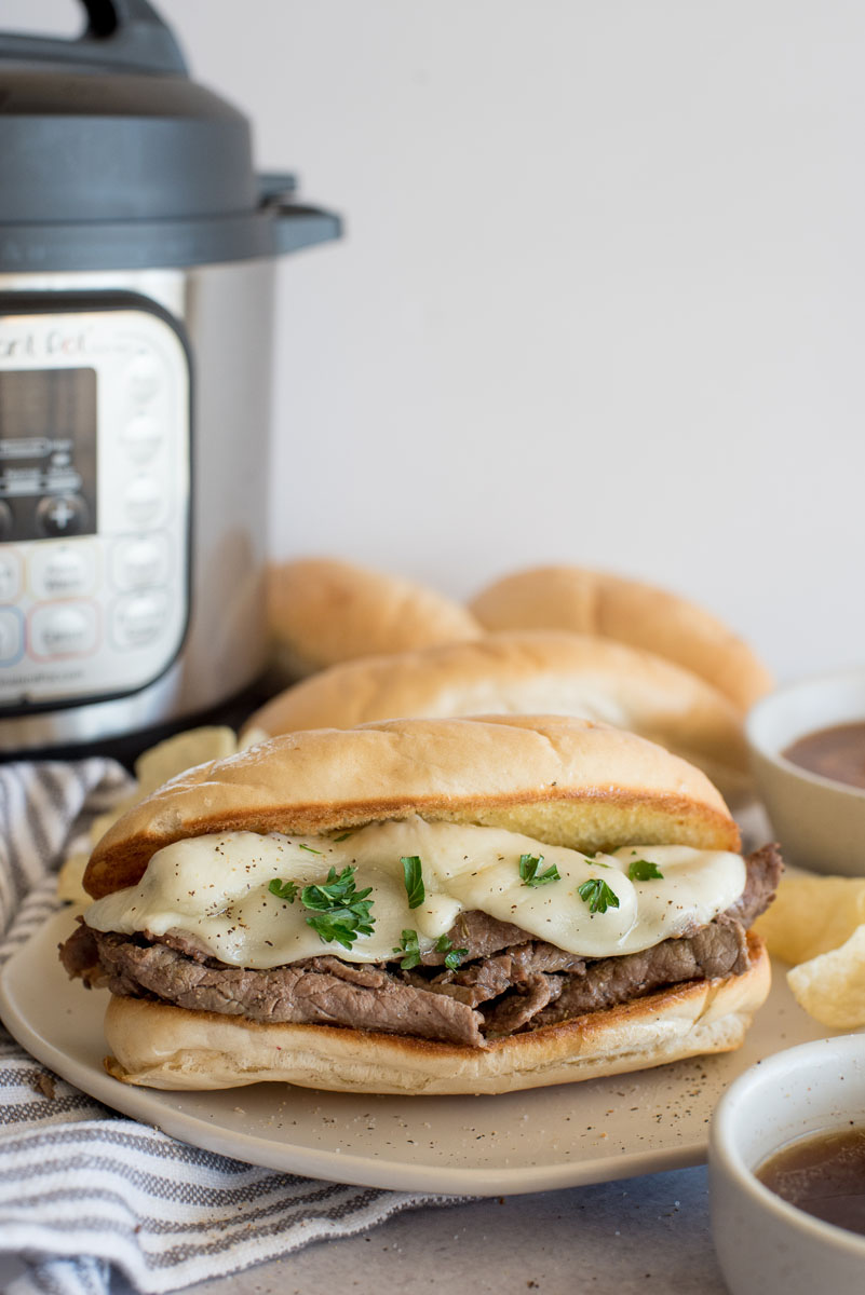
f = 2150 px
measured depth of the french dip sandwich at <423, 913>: 21 in
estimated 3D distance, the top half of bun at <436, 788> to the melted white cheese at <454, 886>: 1 in
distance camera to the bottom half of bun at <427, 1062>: 20 in
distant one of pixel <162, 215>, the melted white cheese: pixel <162, 215>
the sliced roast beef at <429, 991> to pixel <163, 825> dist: 3 in
